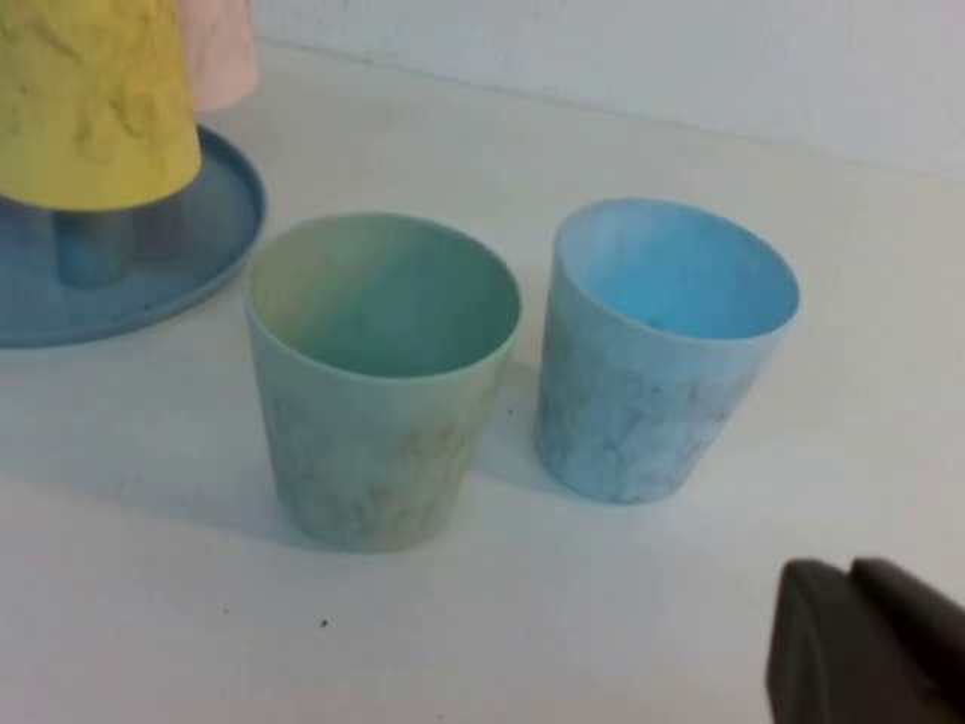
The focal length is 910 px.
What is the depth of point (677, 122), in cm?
56.9
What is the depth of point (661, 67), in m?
0.550
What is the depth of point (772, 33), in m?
0.531
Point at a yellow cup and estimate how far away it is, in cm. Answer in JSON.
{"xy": [95, 94], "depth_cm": 28.8}
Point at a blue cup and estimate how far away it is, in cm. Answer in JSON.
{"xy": [662, 347], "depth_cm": 26.3}
